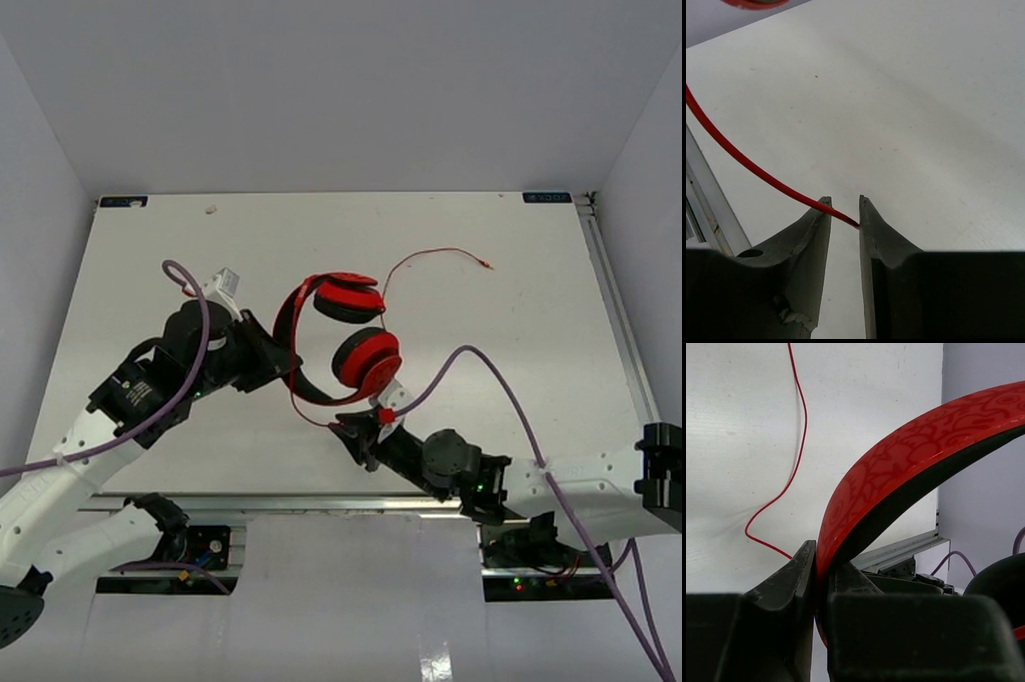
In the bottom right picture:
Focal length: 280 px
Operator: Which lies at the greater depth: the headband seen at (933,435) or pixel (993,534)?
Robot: Pixel (993,534).
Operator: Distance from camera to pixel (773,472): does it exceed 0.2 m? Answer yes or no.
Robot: Yes.
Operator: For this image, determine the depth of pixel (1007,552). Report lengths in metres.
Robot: 0.725 m.
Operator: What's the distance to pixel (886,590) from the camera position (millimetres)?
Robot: 259 mm.
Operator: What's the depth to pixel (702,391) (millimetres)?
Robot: 300 mm.
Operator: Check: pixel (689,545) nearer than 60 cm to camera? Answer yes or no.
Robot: Yes.
